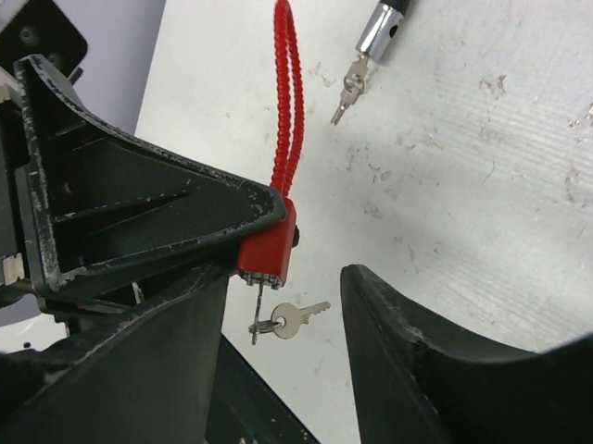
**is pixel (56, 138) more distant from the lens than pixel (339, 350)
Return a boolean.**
false

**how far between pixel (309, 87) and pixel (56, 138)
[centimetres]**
29.1 cm

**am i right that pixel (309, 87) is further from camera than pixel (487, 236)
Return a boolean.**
true

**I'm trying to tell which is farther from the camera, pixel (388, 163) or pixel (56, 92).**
pixel (388, 163)

